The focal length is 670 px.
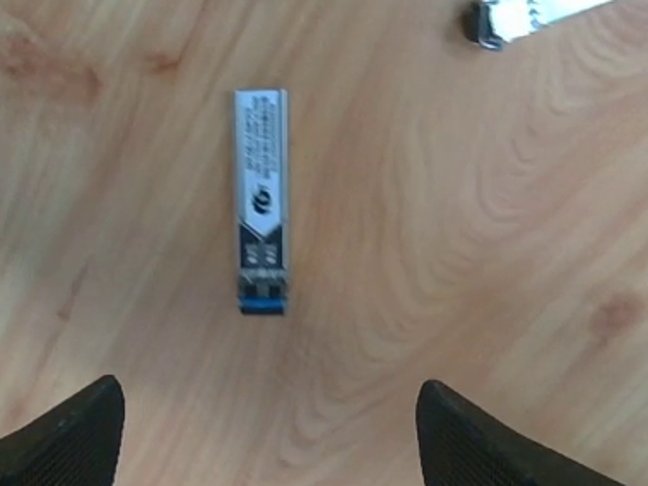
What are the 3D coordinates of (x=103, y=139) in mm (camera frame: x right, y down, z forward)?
(-58, -27, 175)

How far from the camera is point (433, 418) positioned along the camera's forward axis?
142mm

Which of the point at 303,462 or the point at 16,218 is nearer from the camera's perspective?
the point at 16,218

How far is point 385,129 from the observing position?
17.6cm

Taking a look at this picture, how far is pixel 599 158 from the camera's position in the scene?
7.09 inches

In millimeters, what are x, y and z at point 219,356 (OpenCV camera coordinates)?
(-31, 33, 193)

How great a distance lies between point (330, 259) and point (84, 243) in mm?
68

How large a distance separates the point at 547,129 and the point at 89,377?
5.73 inches

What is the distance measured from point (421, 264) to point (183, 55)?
0.272 ft

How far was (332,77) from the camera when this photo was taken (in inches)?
6.78

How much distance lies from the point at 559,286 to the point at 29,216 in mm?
148

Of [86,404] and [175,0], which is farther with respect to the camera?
[175,0]

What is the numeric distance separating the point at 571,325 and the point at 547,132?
2.18 inches

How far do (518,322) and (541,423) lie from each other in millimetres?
35

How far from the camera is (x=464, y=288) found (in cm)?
18.9

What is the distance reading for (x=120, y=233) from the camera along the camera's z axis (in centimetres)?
18.2

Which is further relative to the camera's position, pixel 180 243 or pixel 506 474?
pixel 180 243

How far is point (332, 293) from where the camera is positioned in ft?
0.619

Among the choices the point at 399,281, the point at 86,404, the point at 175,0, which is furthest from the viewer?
the point at 399,281

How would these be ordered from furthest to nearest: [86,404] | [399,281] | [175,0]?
[399,281]
[175,0]
[86,404]

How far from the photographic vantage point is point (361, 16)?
0.169 m

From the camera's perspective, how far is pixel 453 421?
0.413ft

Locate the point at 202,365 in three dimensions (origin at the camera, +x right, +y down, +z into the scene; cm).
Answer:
(-3.6, 3.6, 19.4)
